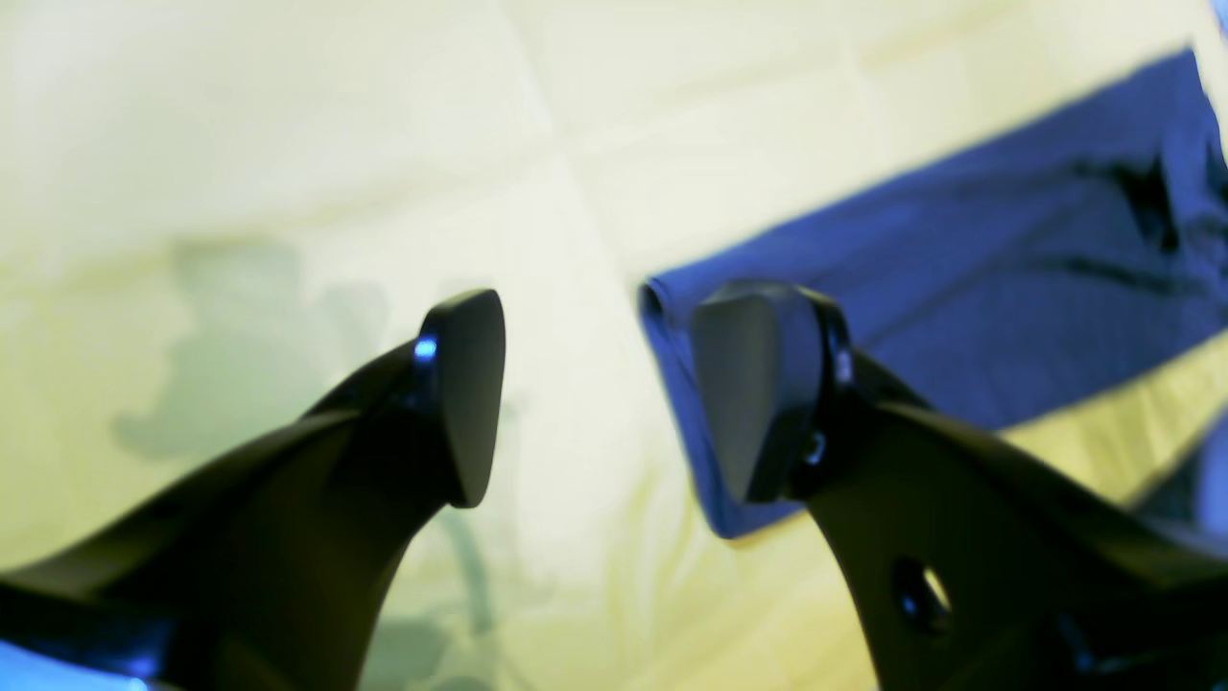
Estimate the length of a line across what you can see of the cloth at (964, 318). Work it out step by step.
True size ≈ 19.1 cm
Opposite edges: (903, 176), (1010, 426)
Size in the image = √((1010 - 903)² + (426 - 176)²) = 272 px
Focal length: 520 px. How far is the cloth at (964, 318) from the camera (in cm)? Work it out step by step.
Depth = focal length × true size / size in the image = 520 × 19.1 / 272 = 36.5 cm
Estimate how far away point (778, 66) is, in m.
0.352
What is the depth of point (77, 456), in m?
0.233
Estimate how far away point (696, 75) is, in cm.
33.5
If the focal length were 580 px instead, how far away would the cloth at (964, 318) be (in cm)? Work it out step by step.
Depth = focal length × true size / size in the image = 580 × 19.1 / 272 = 40.7 cm
